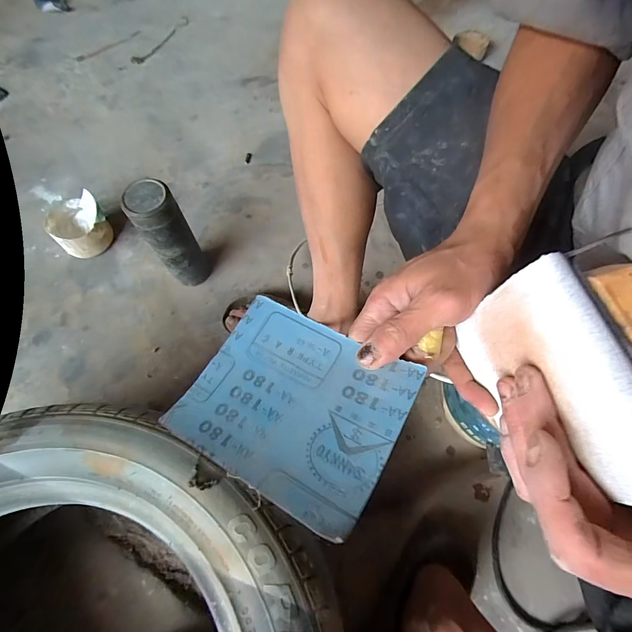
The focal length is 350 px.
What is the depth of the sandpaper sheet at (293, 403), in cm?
22.5
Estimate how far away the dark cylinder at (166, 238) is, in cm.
57.9
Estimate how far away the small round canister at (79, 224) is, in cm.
66.8
